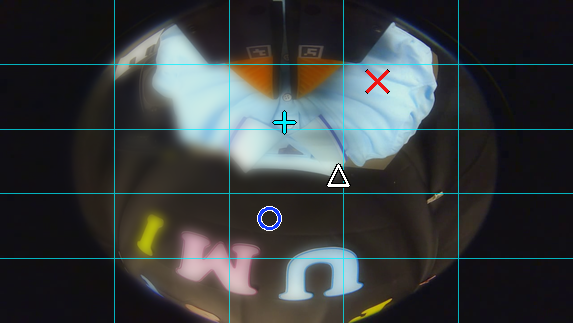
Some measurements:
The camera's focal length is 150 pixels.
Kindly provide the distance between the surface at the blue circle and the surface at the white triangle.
~42.0 centimetres
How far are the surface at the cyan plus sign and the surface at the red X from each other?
Close to 12.6 centimetres.
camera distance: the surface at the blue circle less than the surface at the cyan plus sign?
No
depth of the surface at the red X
Roughly 11.7 centimetres from the viewpoint.
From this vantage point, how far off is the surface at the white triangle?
Close to 72.2 centimetres.
